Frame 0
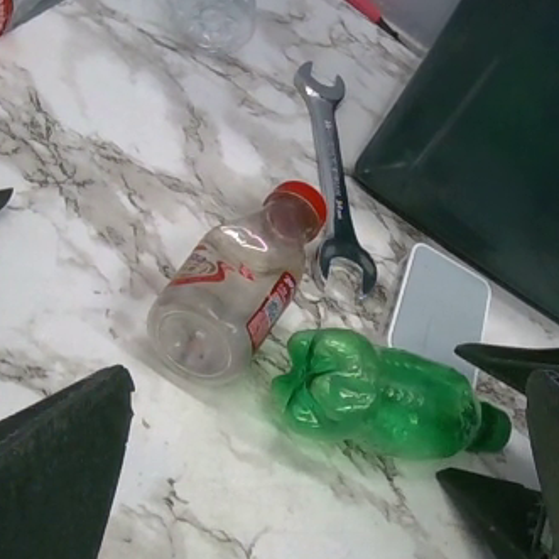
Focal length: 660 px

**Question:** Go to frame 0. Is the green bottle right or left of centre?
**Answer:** right

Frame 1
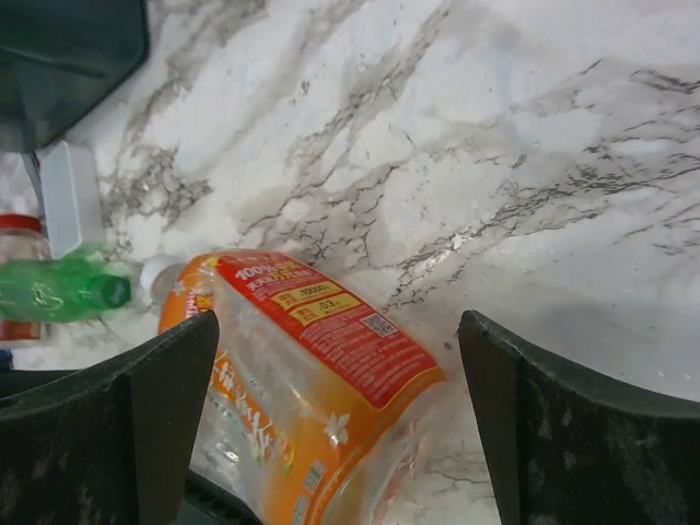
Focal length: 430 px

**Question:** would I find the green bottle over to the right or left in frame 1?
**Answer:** left

